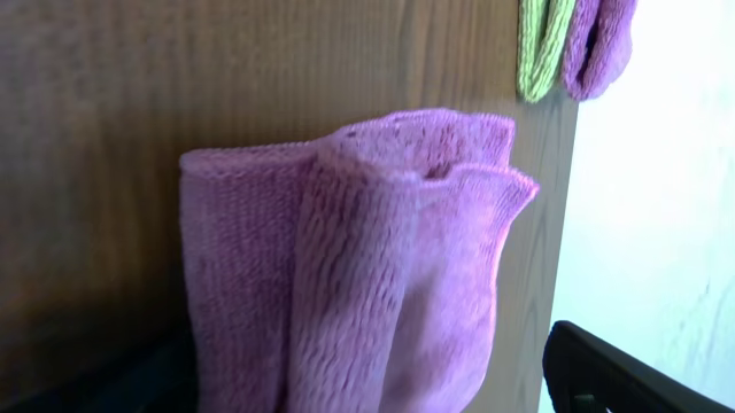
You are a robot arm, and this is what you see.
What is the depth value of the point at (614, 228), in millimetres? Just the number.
433
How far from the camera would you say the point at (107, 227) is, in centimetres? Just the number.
7.8
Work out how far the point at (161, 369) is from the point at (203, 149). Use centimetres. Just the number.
5.0
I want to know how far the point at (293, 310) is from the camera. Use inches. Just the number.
3.3
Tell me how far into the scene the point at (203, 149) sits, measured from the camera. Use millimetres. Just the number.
88
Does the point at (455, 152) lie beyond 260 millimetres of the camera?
No
